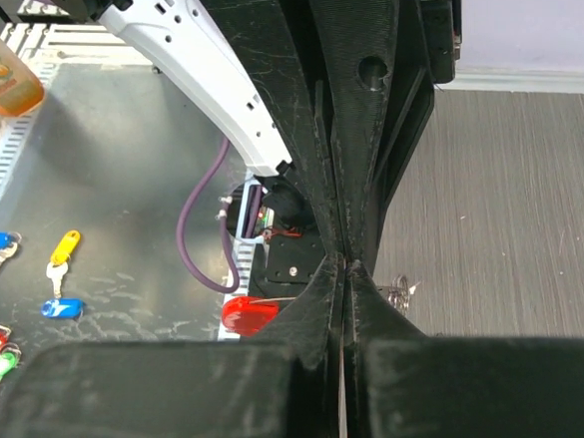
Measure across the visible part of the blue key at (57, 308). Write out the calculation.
Real size ≈ 5.0 cm
Opposite edges: (42, 308), (82, 308)
Size in the image = 82 - 42 = 40 px
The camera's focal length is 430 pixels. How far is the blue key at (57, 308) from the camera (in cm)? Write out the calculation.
Depth = focal length · real size / size in the image = 430 · 5.0 / 40 = 53.8 cm
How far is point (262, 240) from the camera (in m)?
0.557
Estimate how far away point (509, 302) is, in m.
0.521
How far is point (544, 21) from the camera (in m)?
0.646
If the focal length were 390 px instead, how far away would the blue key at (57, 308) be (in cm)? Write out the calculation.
Depth = focal length · real size / size in the image = 390 · 5.0 / 40 = 48.8 cm
